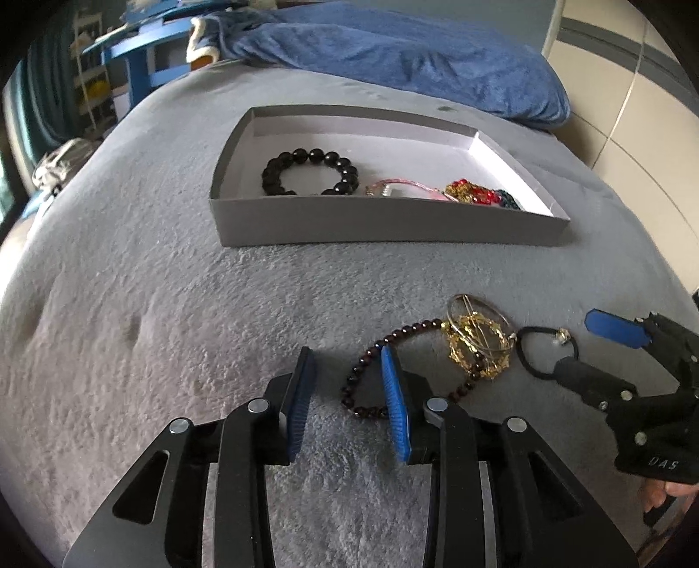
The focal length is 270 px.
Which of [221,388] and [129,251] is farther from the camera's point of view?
[129,251]

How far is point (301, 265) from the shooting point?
5.89 inches

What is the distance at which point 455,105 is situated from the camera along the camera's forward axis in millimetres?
583

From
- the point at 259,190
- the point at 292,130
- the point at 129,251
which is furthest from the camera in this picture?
the point at 292,130

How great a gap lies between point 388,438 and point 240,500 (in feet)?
0.243

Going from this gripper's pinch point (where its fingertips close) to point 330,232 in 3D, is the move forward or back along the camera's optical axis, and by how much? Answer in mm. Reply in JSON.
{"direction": "forward", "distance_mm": 23}

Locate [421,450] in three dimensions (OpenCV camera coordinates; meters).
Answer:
(0.020, 0.045, 0.064)

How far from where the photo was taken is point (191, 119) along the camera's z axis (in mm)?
278

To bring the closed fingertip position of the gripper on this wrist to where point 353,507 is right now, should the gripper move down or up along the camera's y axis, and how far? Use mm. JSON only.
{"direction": "down", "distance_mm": 52}

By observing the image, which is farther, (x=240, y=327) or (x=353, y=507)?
(x=240, y=327)

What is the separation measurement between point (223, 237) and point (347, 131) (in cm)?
21.0

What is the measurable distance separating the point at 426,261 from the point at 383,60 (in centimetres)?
82.3

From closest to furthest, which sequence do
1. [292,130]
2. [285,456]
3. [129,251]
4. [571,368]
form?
1. [285,456]
2. [571,368]
3. [129,251]
4. [292,130]

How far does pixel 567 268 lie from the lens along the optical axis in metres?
0.194

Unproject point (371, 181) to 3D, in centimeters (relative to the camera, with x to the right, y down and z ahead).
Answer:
(1.8, -9.0, 21.3)

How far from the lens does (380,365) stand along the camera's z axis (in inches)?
4.77

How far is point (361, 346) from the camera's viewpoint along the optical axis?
12.5cm

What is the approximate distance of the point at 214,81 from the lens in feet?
1.331

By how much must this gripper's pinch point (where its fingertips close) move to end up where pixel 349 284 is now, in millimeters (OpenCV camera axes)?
(0, -37, 16)

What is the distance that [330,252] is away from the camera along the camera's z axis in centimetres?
15.8

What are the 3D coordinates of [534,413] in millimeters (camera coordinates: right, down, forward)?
(101, 68, 110)

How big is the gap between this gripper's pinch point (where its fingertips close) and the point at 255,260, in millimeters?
76

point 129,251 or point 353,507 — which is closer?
point 353,507

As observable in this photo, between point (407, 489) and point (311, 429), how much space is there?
0.048 m

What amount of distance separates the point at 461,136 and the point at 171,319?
366 mm

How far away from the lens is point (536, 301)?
0.526 ft

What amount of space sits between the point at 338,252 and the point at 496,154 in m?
0.260
